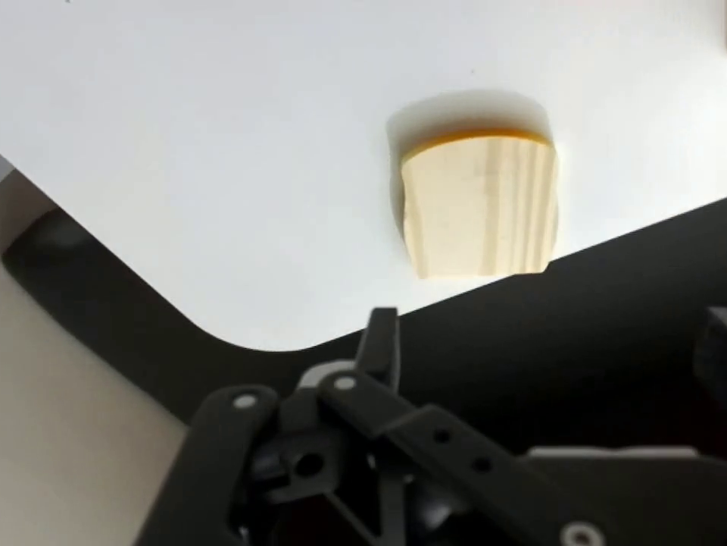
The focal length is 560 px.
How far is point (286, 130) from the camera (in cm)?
20.6
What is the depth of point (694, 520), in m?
0.083
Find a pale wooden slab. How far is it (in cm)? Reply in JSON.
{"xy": [478, 179], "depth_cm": 22.1}
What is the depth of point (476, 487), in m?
0.081
